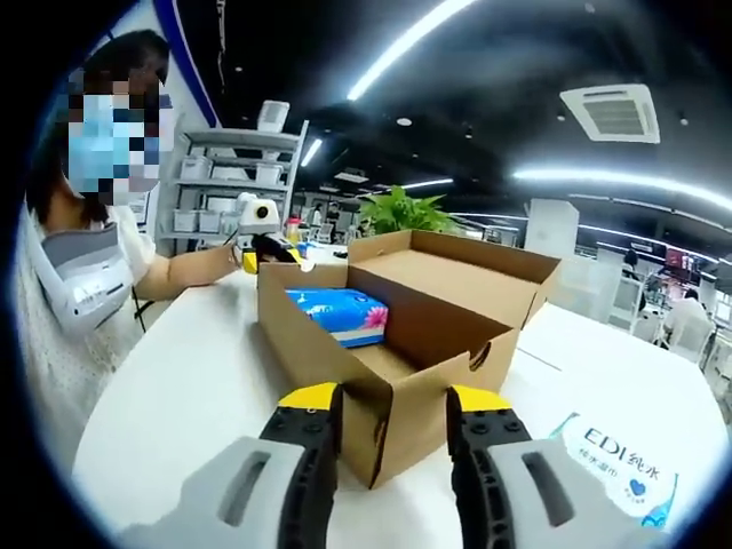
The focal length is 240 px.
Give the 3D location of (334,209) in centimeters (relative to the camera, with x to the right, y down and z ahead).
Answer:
(-125.0, -171.5, 564.5)

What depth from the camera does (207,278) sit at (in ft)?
1.32

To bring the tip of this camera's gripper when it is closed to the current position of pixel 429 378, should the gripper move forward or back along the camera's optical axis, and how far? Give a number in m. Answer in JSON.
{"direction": "back", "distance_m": 0.024}

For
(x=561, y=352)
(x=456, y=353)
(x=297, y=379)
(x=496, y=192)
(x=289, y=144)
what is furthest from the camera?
(x=496, y=192)

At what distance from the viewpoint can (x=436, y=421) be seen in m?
0.12

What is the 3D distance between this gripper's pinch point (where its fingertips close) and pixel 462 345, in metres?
0.13

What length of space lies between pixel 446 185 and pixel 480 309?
544.9 centimetres

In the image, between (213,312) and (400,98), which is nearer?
(213,312)

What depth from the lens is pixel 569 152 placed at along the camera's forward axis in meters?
2.22

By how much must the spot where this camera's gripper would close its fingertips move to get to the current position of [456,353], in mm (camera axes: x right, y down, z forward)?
(66, 25, 117)

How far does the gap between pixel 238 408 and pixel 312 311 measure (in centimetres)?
14.4

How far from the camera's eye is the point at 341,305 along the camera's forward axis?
293mm

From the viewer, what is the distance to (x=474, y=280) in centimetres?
33.6

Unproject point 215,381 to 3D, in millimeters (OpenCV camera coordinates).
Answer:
(-160, 96, 169)

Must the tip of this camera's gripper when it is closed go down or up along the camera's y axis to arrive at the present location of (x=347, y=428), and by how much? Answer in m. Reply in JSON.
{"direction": "down", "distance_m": 0.030}

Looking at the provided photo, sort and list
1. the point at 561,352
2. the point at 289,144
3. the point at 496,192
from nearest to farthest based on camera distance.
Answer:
the point at 561,352, the point at 289,144, the point at 496,192

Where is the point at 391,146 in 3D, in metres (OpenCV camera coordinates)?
(0.111, -2.390, 3.864)

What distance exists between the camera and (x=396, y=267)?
0.40 m

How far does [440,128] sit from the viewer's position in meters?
2.92

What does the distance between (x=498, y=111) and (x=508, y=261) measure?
285.6 centimetres

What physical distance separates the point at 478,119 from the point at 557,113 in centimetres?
107.5

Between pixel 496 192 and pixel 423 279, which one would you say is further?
pixel 496 192

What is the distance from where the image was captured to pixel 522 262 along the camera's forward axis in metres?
0.34

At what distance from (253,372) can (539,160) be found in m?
4.13

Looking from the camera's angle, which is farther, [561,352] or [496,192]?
[496,192]

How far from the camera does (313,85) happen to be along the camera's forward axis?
2.16 m

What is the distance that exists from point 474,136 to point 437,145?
757mm
